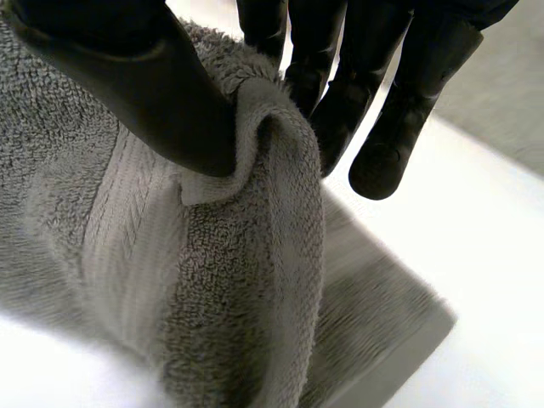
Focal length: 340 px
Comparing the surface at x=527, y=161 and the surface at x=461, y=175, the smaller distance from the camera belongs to the surface at x=461, y=175.
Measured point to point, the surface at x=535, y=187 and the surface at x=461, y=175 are 0.145 m apart.
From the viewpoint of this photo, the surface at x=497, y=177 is 0.477 m away.
